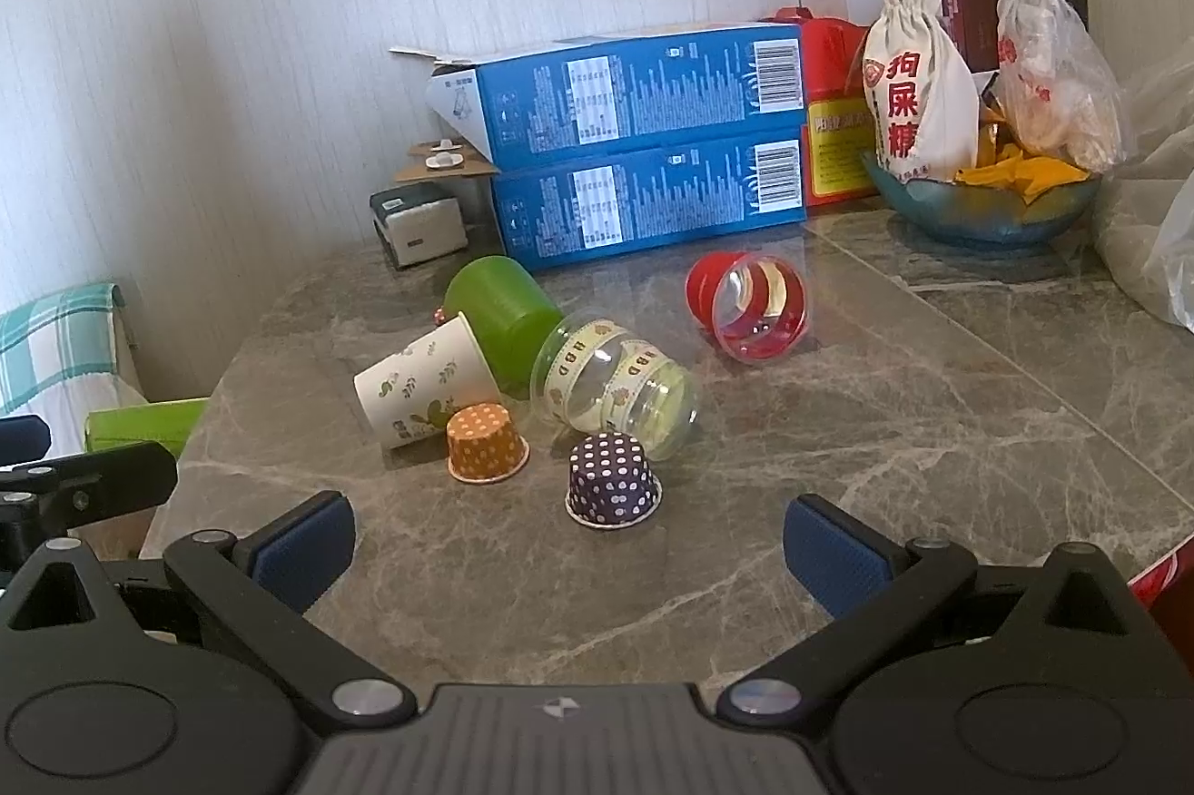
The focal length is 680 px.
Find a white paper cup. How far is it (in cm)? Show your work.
Location: (409, 394)
Endpoints: (367, 417), (482, 355)
Apparent size = sqrt((482 - 367)^2 + (417 - 355)^2) = 131 px
Real size: about 8.0 cm
Distance = focal length * real size / apparent size = 680 * 8.0 / 131 = 41.5 cm
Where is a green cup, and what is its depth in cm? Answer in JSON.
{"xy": [510, 312], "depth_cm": 45.1}
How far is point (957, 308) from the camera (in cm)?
45.9
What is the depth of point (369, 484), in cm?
39.7
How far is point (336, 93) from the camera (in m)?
0.783
